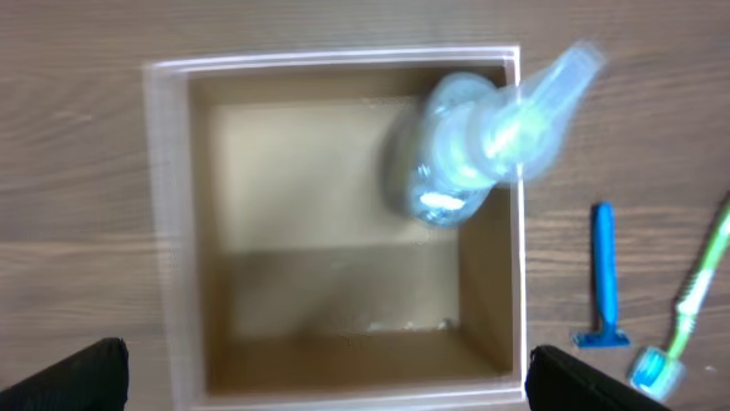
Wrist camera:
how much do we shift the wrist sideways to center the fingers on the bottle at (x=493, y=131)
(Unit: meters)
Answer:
Right by 0.065 m.
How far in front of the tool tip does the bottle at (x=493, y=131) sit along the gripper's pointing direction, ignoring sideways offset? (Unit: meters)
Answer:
0.088 m.
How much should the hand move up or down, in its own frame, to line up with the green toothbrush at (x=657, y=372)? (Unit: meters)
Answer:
Down by 0.178 m.
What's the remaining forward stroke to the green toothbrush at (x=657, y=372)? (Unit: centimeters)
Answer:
16.0 cm.
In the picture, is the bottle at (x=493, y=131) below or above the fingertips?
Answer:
Above.
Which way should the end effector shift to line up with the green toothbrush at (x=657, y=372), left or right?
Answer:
Right.
